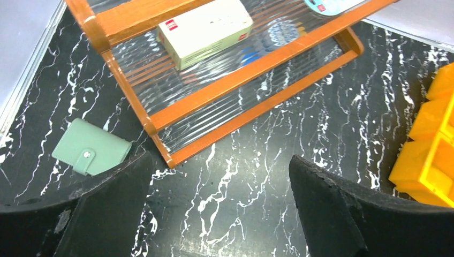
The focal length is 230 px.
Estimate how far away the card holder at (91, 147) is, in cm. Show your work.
Real size ≈ 8.1 cm
Edges: (79, 173), (103, 129)
Size in the image = √((103 - 79)² + (173 - 129)²) = 50 px
Distance from the camera = focal length · real size / size in the image = 230 · 8.1 / 50 = 37.3 cm
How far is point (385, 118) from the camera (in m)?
0.529
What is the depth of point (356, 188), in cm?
8.9
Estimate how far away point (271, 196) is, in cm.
44.6
